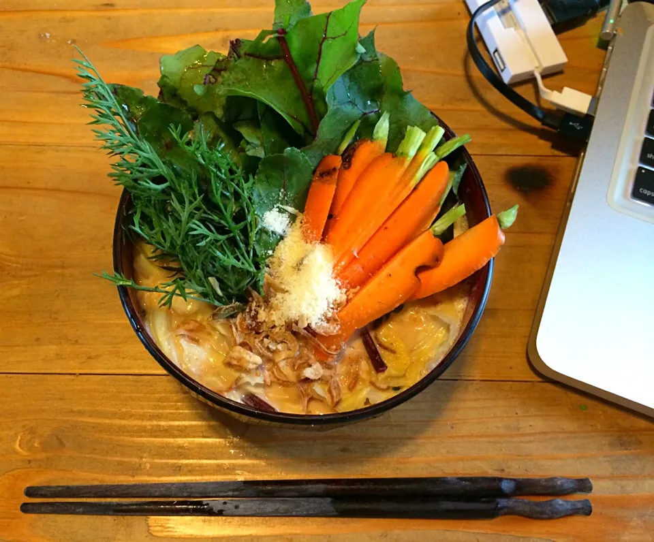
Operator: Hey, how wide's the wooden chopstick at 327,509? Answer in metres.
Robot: Around 0.007 metres.
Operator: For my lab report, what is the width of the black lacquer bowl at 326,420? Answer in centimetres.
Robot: Around 13.9 centimetres.
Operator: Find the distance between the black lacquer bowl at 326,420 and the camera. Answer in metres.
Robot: Around 0.316 metres.
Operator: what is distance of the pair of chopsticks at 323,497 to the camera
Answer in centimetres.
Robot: Around 36.0 centimetres.
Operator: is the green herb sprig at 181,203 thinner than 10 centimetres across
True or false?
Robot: True.
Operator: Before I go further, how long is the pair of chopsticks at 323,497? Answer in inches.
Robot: Around 9.9 inches.
